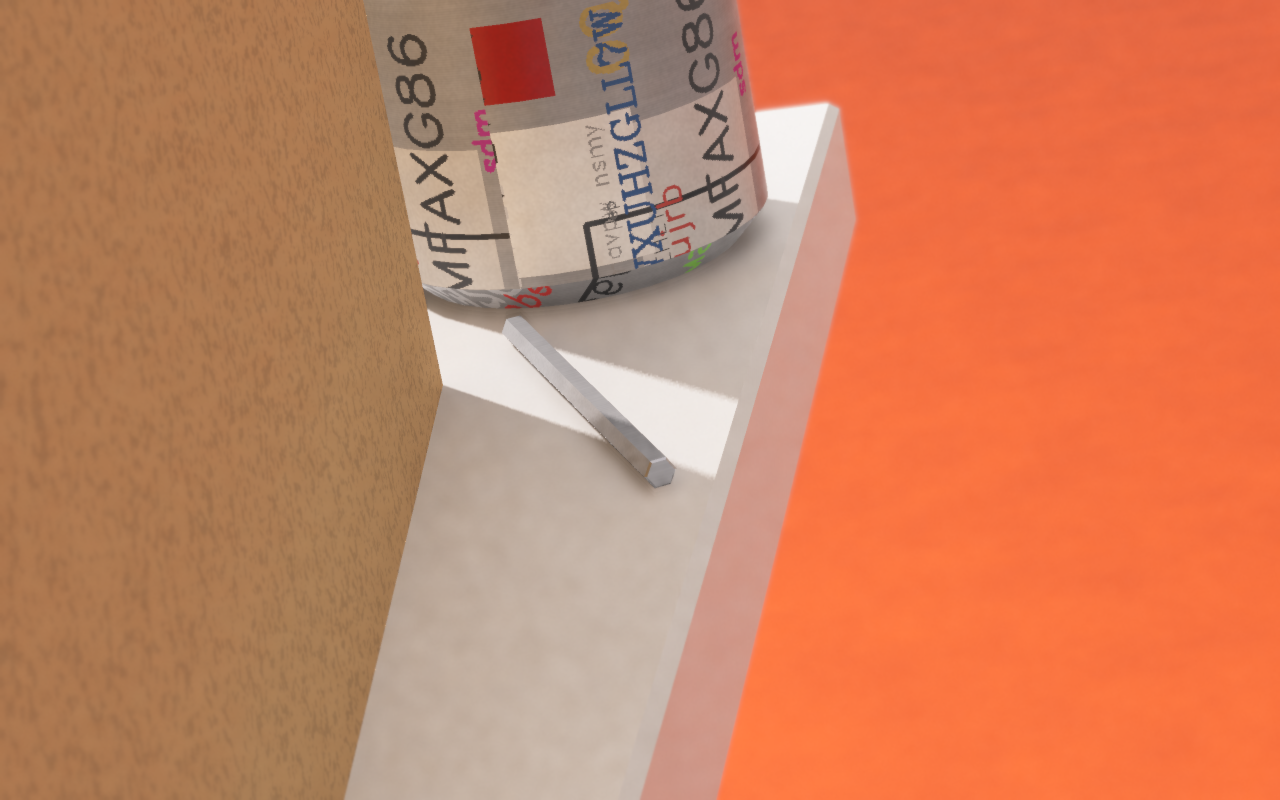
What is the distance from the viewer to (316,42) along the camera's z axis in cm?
44.2

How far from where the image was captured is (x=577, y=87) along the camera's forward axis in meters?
0.528

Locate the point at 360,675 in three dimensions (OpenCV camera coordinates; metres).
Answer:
(-0.038, 0.038, 0.400)

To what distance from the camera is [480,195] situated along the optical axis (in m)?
0.537

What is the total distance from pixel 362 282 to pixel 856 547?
1529mm

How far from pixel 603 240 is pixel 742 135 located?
0.037m

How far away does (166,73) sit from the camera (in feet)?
1.111

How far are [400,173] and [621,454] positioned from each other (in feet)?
0.332

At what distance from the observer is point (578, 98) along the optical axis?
1.734ft

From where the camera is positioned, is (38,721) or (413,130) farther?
(413,130)

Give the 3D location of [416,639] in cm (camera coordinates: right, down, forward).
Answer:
(-3.2, 3.4, 41.9)

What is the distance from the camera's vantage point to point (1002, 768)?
5.406 ft

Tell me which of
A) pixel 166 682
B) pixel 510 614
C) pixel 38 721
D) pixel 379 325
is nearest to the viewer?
pixel 38 721

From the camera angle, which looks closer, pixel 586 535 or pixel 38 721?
pixel 38 721

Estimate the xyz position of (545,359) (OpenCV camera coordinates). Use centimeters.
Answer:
(-1.6, -0.7, 50.8)

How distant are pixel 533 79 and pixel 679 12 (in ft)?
0.099

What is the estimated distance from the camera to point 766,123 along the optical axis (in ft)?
2.103

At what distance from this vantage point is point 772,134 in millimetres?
632

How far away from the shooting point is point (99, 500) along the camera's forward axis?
0.925ft

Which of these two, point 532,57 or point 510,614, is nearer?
point 510,614

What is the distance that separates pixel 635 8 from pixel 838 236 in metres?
0.111

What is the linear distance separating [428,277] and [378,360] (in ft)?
0.328

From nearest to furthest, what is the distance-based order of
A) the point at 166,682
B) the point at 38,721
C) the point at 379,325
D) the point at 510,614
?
the point at 38,721
the point at 166,682
the point at 510,614
the point at 379,325
